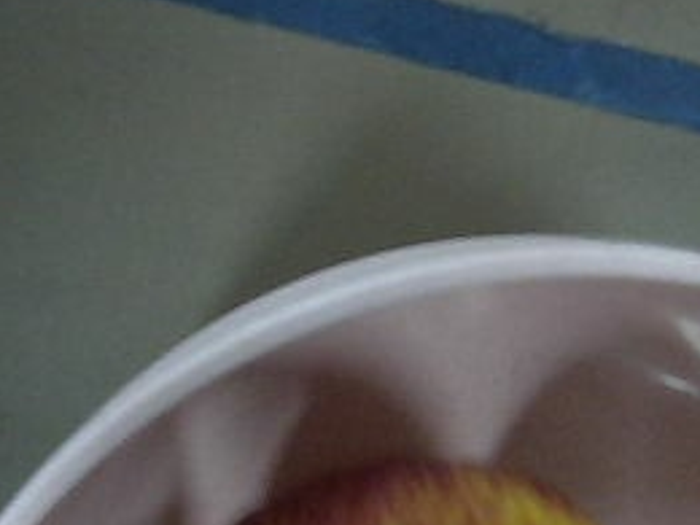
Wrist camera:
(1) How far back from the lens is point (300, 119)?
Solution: I'd estimate 18.5 cm.
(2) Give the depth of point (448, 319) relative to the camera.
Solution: It's 19.4 cm away.
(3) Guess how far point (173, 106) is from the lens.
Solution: Approximately 18.3 cm.
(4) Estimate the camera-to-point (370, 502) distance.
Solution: It's about 16.4 cm away.
